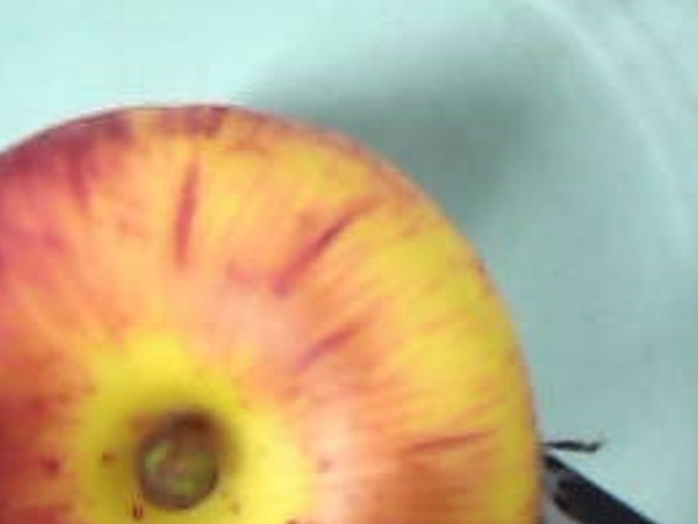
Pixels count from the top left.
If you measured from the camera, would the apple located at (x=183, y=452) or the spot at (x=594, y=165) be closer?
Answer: The apple located at (x=183, y=452).
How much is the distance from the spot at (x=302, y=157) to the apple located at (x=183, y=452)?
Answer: About 1.1 in.
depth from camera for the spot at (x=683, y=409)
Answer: About 6.9 in.
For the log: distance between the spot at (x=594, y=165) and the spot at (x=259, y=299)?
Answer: About 3.3 in.
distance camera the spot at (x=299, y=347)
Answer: About 4.2 in.
